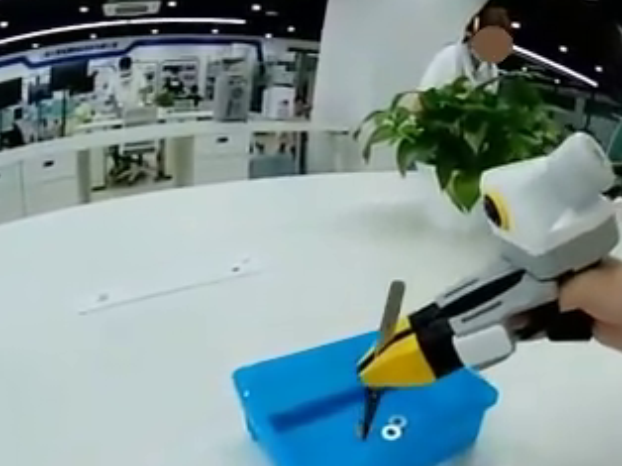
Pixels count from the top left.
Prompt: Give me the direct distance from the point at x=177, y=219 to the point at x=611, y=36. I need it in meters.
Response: approximately 2.10 metres

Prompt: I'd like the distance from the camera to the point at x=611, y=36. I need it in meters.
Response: approximately 1.55 metres

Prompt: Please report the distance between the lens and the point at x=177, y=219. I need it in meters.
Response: approximately 0.83 metres

